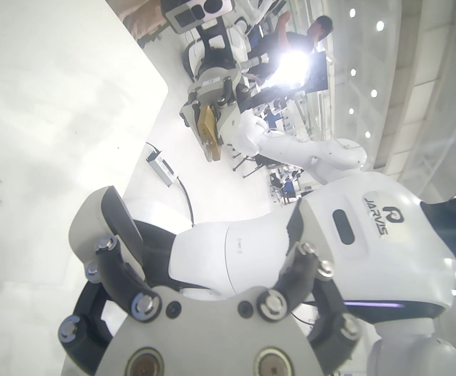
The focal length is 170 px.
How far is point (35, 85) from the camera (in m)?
0.259
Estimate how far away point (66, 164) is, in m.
0.284
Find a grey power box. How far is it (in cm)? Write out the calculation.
Pixel: (154, 160)
Edge pixels: (151, 153), (174, 181)
Span in pixels = sqrt((174 - 151)**2 + (181 - 153)**2) = 36 px
Actual span ~ 27.5 cm
Distance = focal length * actual span / span in pixels = 170 * 27.5 / 36 = 129.9 cm
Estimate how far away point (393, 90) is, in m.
3.563
